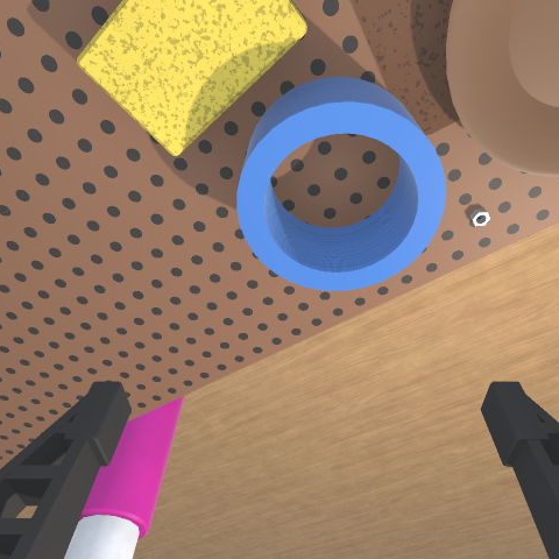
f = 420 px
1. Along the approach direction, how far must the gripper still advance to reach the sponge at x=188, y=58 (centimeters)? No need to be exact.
13 cm.
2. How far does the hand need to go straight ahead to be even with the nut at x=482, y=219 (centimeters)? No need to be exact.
16 cm.
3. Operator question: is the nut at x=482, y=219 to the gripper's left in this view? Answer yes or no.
No.
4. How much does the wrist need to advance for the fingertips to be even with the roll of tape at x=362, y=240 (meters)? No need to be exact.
0.14 m.
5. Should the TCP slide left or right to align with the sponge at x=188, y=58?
Left.
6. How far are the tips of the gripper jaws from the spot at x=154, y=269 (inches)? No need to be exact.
8 in.
